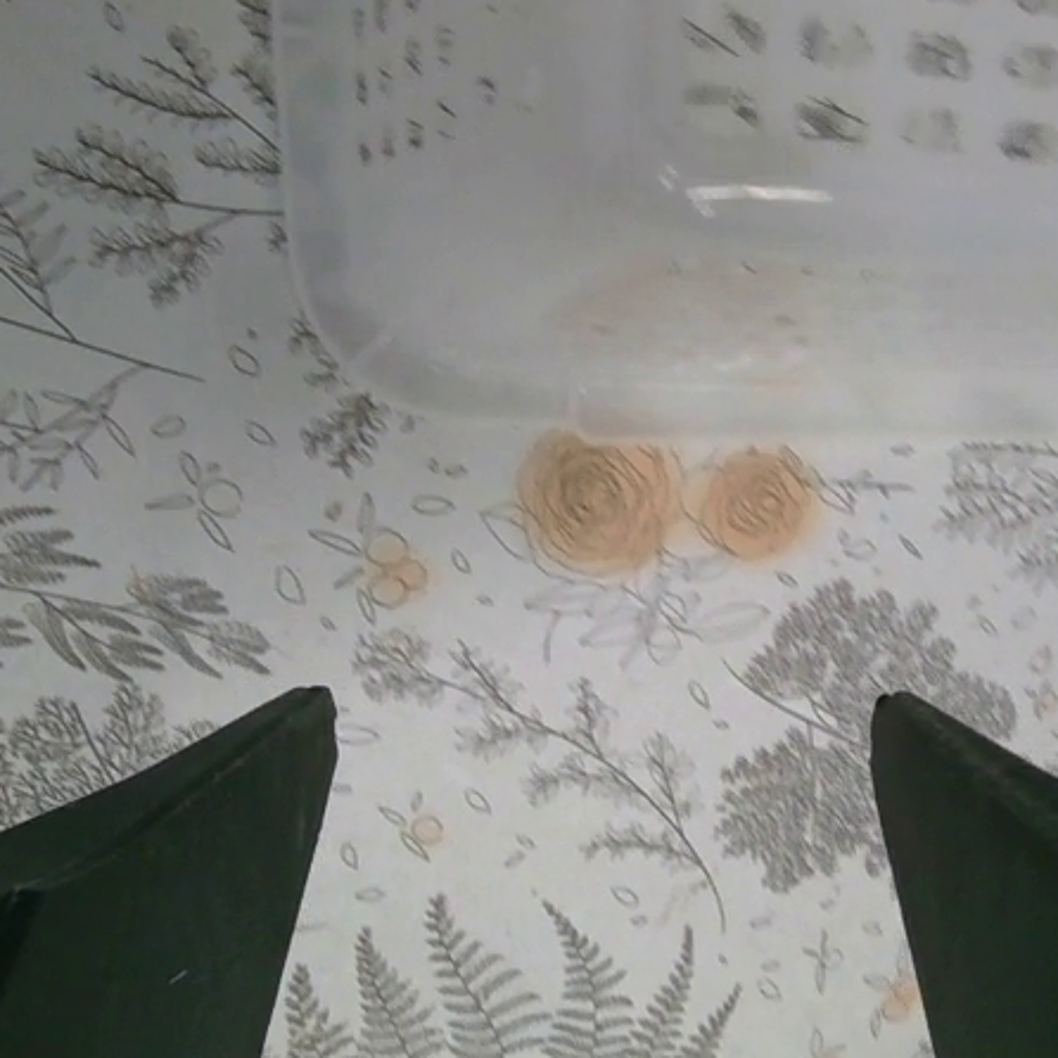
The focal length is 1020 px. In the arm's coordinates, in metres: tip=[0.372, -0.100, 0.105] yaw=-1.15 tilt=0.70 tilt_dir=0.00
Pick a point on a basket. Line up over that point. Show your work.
Basket: at (674, 214)
Where the gripper would land: (475, 564)
Offset right in the picture ≈ 0.008 m
Offset up in the picture ≈ 0.069 m
Picture right, in the arm's axes = (cos(yaw), sin(yaw)) = (cos(-1.15), sin(-1.15)) = (0.408, -0.913)
Picture up, in the arm's axes = (-sin(yaw), cos(yaw)) = (0.913, 0.408)
Move = offset right × picture right + offset up × picture up = 0.008 × (0.408, -0.913) + 0.069 × (0.913, 0.408) = (0.066, 0.021) m
New position = tip + move = (0.372, -0.100) + (0.066, 0.021) = (0.438, -0.079) m
Distance to move = √(0.066² + 0.021²) = 0.069 m
Lined up to begin with (within 0.02 m)? 0.069 ≥ 0.02, so no
